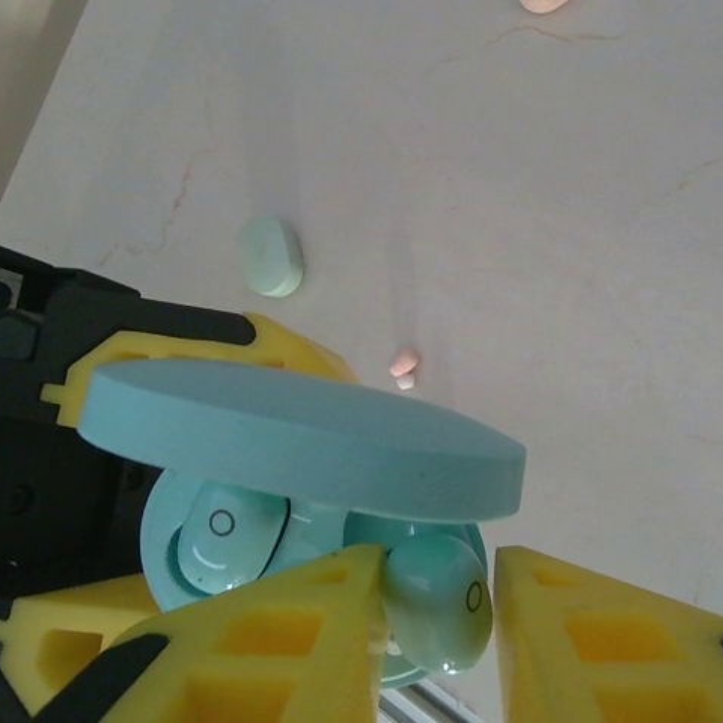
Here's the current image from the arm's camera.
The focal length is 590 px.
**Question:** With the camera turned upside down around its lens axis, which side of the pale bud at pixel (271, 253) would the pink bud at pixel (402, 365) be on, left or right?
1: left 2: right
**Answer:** 1

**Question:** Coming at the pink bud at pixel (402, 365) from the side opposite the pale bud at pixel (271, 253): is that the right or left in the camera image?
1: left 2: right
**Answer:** 2

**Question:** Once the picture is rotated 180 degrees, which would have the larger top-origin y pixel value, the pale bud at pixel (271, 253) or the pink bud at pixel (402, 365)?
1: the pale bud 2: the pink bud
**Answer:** 1

